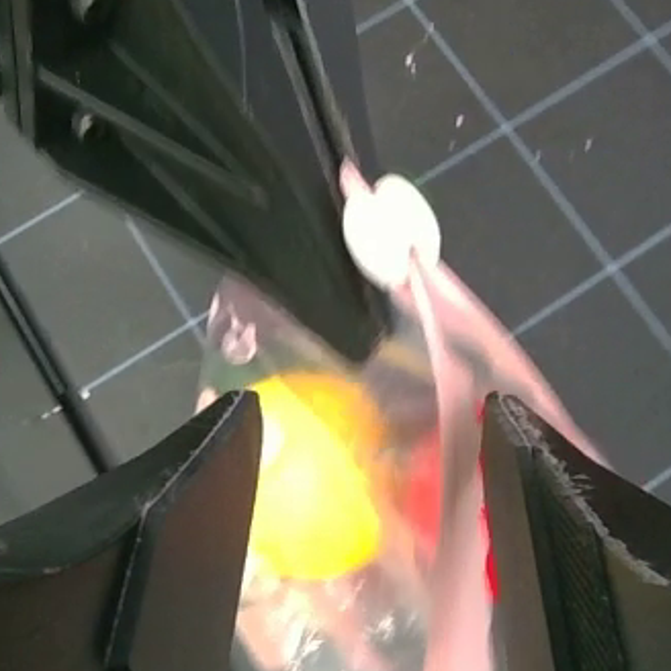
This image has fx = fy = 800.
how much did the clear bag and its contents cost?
i can't tell the price from a photo.
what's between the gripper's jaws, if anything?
a clear plastic bag with colourful things in it
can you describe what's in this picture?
two dark gripper jaws are around a clear bag with yellow and red things inside and a pink ribbon or strap with a white piece on it, next to a black plastic part on a dark mat with grid lines.
